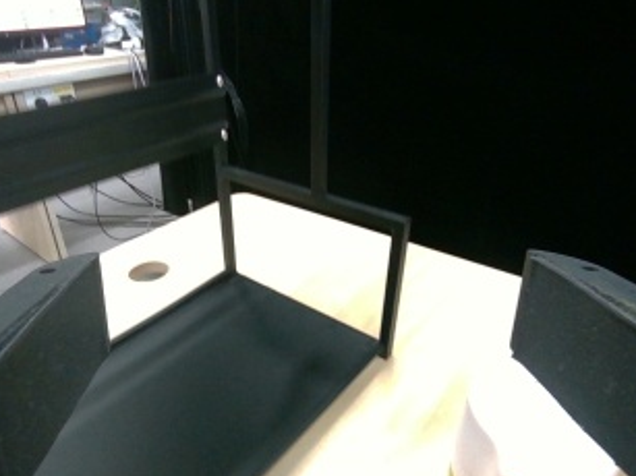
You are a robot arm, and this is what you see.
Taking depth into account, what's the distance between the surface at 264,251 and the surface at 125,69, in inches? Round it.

56in

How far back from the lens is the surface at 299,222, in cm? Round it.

63cm

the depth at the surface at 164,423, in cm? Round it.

31cm

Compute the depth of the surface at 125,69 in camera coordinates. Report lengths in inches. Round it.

64in

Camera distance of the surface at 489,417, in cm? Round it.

19cm

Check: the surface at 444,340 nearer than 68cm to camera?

yes

